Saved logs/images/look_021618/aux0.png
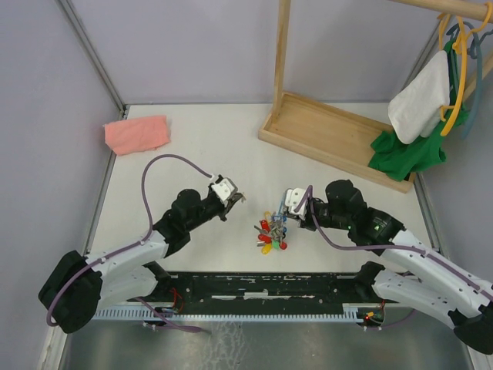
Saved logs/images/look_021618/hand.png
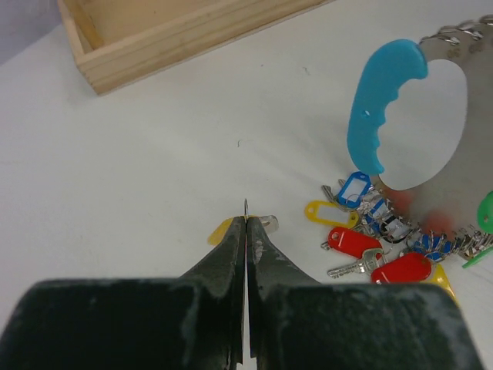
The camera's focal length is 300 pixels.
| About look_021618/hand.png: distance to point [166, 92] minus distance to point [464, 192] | 196 mm. |
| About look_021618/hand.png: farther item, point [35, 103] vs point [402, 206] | Point [35, 103]. |
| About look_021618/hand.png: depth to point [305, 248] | 276 mm. |
